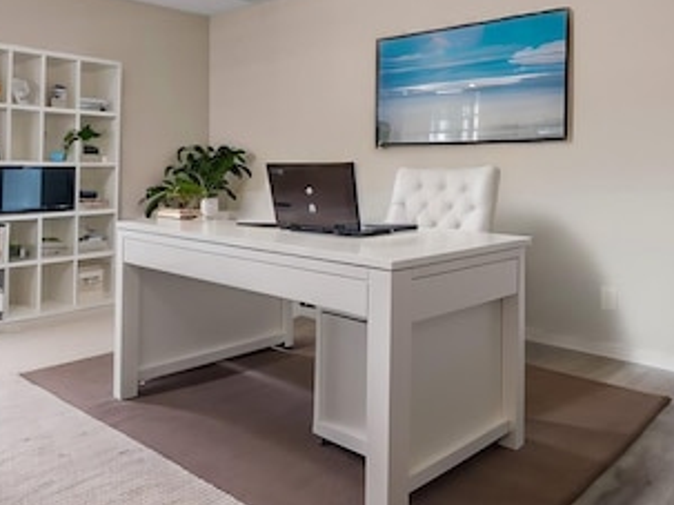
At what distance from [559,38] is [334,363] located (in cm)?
243

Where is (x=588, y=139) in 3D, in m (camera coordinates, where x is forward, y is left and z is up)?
(3.69, -1.35, 0.65)

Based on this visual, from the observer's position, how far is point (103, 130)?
176 inches

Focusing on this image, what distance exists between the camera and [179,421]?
2536 millimetres

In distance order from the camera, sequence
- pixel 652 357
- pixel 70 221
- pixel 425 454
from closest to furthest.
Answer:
pixel 425 454 → pixel 652 357 → pixel 70 221

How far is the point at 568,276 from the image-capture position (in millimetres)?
3866

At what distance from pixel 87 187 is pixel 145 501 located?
3.25 m

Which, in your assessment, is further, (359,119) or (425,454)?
(359,119)

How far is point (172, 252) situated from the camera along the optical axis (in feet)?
8.01

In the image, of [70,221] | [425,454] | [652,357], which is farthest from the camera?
[70,221]

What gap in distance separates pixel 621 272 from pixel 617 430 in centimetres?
119

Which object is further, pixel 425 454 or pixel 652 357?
pixel 652 357

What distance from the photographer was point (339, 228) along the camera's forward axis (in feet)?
8.07

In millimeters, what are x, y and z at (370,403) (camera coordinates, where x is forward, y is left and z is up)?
(1896, -77, -430)

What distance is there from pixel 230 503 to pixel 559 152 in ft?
9.07

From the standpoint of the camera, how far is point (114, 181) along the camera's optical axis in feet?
14.7

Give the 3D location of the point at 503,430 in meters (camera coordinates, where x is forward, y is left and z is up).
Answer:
(2.51, -0.58, -0.64)

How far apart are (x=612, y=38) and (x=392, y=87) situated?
4.33ft

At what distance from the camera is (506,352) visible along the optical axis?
2498 millimetres

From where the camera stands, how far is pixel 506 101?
3.88 m

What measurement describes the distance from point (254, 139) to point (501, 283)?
3.30m

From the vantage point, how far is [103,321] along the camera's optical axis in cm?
406

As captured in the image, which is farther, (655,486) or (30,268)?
(30,268)
